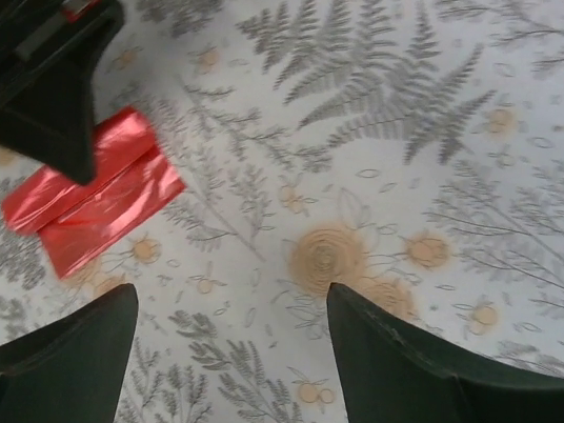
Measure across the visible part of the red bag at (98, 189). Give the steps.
Real size ≈ 10.5 cm
Edge pixels: (38, 235), (157, 146)
Size in pixels = √((157 - 38)² + (235 - 146)²) = 149 px
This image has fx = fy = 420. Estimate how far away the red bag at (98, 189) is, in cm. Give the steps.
Distance from the camera = focal length · real size / size in pixels = 420 · 10.5 / 149 = 29.6 cm
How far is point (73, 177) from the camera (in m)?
0.259
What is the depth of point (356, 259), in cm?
24.1
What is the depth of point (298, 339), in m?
0.246
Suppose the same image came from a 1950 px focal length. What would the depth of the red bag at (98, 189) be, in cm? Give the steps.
Distance from the camera = focal length · real size / size in pixels = 1950 · 10.5 / 149 = 137.4 cm
